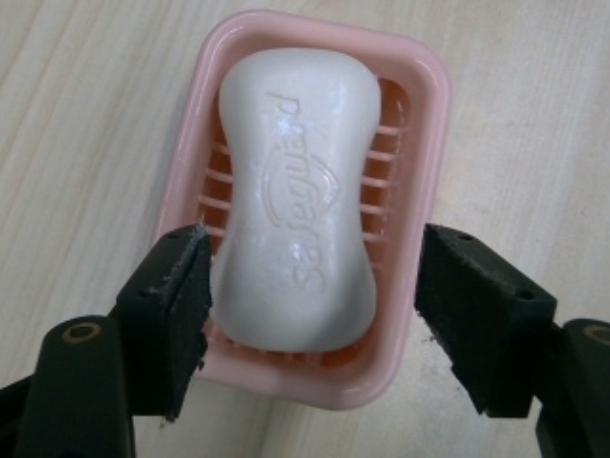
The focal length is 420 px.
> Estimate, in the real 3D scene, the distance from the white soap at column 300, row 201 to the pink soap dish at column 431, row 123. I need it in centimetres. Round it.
about 5 centimetres
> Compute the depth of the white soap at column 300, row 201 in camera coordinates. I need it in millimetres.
about 116 millimetres
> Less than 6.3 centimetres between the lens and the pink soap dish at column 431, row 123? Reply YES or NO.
NO
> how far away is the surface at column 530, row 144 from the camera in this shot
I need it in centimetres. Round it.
about 17 centimetres
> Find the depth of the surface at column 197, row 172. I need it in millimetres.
about 138 millimetres
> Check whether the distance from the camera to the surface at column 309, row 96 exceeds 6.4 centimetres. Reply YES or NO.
YES
